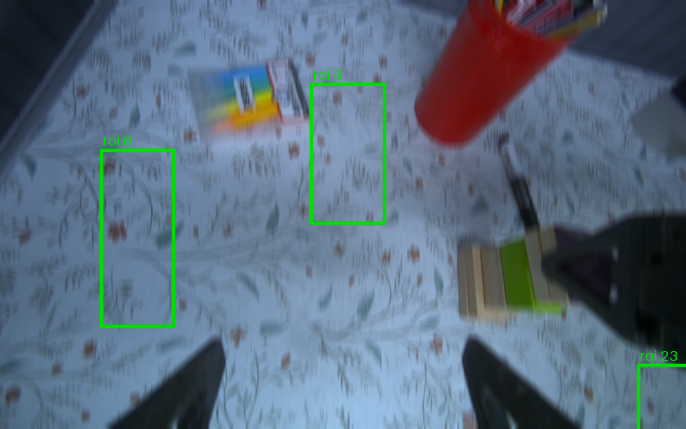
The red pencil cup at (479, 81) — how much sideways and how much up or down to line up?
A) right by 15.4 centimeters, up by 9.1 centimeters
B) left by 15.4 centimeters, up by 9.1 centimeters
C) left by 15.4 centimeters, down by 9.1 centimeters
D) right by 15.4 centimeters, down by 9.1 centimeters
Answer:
A) right by 15.4 centimeters, up by 9.1 centimeters
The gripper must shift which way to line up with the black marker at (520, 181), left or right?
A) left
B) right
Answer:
B) right
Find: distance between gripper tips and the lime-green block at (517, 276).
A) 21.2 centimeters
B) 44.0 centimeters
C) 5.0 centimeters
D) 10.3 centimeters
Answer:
A) 21.2 centimeters
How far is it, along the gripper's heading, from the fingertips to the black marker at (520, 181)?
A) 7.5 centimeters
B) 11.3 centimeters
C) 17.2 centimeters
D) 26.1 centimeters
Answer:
D) 26.1 centimeters
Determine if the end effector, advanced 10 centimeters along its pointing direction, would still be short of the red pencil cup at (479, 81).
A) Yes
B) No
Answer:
A) Yes
